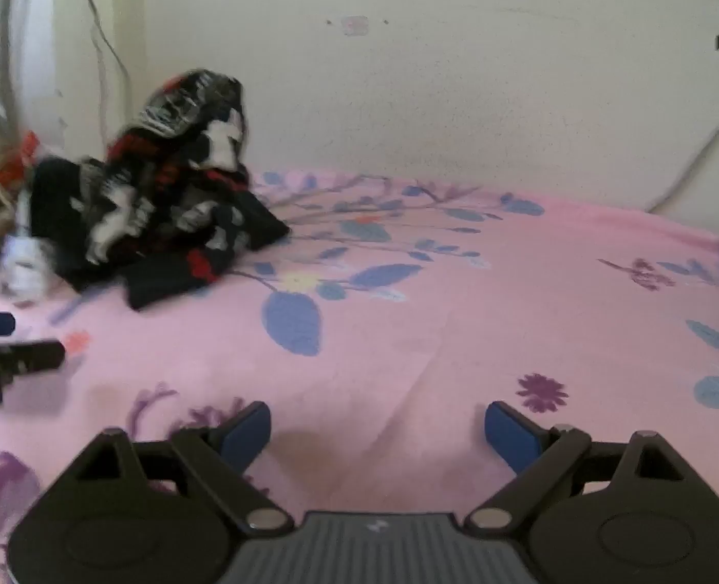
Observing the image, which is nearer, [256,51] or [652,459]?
[652,459]

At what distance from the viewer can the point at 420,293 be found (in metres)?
0.205

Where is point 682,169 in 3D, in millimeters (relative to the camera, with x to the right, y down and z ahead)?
(353, -147, 295)

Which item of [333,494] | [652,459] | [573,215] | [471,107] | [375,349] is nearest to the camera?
[652,459]

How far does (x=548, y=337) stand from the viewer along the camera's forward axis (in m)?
0.168

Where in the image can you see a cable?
(703,148)

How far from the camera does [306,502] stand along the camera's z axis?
0.351ft

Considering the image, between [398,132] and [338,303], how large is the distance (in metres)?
0.329

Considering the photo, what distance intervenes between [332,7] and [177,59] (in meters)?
0.317

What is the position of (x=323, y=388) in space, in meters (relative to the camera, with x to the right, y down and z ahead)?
(-0.015, 0.038, 0.149)

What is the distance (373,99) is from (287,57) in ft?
0.475

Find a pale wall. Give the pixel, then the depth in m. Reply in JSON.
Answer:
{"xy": [472, 76], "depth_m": 0.374}

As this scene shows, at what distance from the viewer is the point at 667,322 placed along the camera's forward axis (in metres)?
0.170

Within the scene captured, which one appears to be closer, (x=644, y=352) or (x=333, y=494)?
(x=333, y=494)

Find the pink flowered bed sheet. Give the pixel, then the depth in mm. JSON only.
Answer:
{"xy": [420, 323], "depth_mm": 182}

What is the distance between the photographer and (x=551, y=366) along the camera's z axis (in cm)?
15.0

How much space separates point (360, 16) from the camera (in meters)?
0.388

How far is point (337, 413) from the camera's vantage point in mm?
137

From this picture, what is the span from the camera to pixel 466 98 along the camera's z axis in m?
0.391

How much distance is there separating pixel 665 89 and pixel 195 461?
48.1 centimetres
